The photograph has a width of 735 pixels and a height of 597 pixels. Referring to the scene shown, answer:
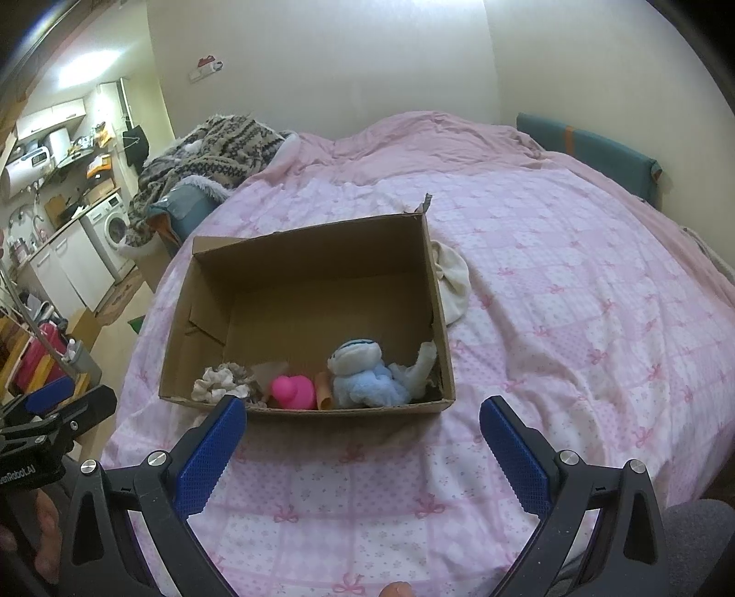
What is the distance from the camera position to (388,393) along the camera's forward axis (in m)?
0.238

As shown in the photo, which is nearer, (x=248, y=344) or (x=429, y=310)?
(x=429, y=310)

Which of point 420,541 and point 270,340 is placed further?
point 270,340

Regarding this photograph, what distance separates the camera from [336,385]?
0.255m

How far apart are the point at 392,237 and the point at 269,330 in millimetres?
195

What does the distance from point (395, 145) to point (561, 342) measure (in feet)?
4.257

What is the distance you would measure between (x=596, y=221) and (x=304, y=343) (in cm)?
71.4

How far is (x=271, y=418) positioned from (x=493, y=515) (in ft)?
0.811

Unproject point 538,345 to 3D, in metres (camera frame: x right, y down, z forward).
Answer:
(0.210, 0.032, 0.297)

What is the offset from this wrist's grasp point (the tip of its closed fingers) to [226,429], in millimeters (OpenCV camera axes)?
(-51, 3, -42)

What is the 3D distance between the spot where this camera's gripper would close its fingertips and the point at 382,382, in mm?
110

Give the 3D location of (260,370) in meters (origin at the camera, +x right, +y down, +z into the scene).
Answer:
(-0.119, 0.059, 0.305)

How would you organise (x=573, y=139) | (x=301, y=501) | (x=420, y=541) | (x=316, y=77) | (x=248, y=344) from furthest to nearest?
(x=316, y=77), (x=573, y=139), (x=248, y=344), (x=301, y=501), (x=420, y=541)

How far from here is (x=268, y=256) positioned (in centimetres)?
31.7

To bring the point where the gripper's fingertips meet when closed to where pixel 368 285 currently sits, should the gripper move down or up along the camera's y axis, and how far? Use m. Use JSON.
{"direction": "up", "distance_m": 0.079}

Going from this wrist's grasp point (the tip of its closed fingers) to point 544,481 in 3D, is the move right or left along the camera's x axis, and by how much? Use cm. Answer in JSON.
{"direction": "right", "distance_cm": 4.7}

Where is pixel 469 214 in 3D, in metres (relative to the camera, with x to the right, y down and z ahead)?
(0.230, -0.230, 0.566)

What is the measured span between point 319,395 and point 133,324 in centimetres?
126.3

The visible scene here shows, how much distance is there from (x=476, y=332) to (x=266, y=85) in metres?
1.799

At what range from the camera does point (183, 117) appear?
47.06 inches

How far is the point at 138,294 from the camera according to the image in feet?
5.649

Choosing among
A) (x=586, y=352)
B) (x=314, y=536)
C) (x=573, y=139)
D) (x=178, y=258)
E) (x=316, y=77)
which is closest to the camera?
(x=314, y=536)

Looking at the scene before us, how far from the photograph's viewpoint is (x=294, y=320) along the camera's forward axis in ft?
1.169

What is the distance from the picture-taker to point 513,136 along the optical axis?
1.006m

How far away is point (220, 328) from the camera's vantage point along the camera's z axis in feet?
1.161

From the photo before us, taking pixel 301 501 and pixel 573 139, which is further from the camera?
pixel 573 139

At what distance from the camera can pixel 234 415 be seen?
96mm
